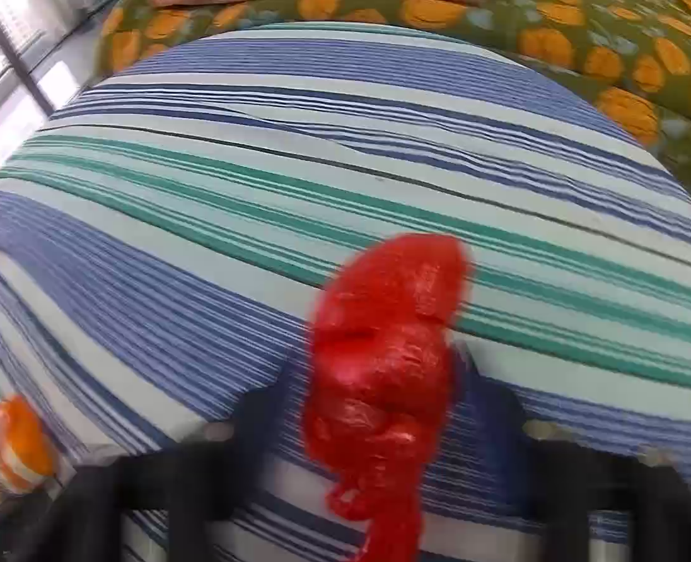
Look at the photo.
Prompt: When you look at this photo, can you tell me which of the two, pixel (x=405, y=81) or the red plastic bag at (x=381, y=384), is positioned farther away from the camera that took it?
[1] pixel (x=405, y=81)
[2] the red plastic bag at (x=381, y=384)
Response: 1

Prompt: How much deeper does pixel (x=389, y=98) sit in the image than pixel (x=565, y=206)?
[1] 98 millimeters
[2] 49 millimeters
Response: 2

Prompt: Distance of pixel (x=573, y=518) from the lens?
[1] 24 millimeters
[2] 49 millimeters
[3] 201 millimeters
[4] 100 millimeters
Response: 2

Prompt: How far does pixel (x=489, y=500) lie from the point of view of this shot?
[1] 116 millimeters
[2] 77 millimeters
[3] 174 millimeters
Response: 1

Prompt: dist the red plastic bag at (x=381, y=384) to pixel (x=389, y=98)?
[1] 264 millimeters
[2] 174 millimeters
[3] 400 millimeters
Response: 2

Prompt: How far apart are pixel (x=669, y=110) and pixel (x=405, y=81) in real space, point to point?
[1] 709 millimeters
[2] 464 millimeters
[3] 304 millimeters
[4] 199 millimeters
Response: 4

